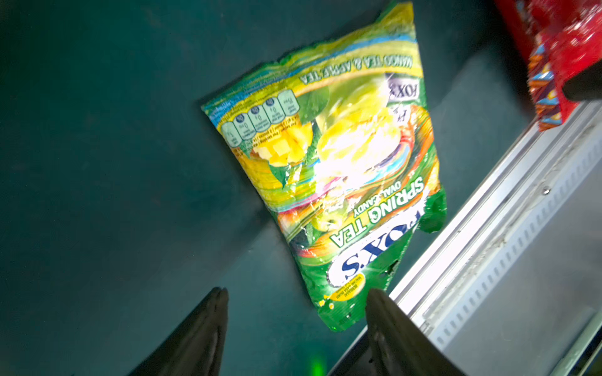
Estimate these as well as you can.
Prompt: How far does the TCP still need to travel forward to reach the level of the green-and-yellow candy bag at (323, 123)?
Response: 0.052 meters.

Prompt: the move, not forward, that aims the claw at the green-and-yellow candy bag at (323, 123)?
Response: Jog 0.013 meters to the right and 0.064 meters up.

